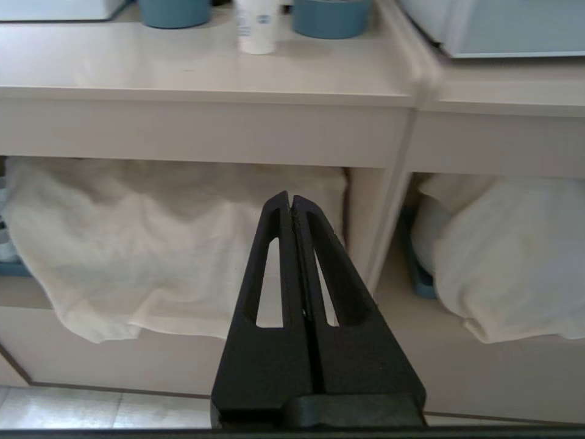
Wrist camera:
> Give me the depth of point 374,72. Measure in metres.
Around 0.510m
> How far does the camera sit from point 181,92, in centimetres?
Around 45.7cm
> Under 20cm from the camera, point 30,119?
No
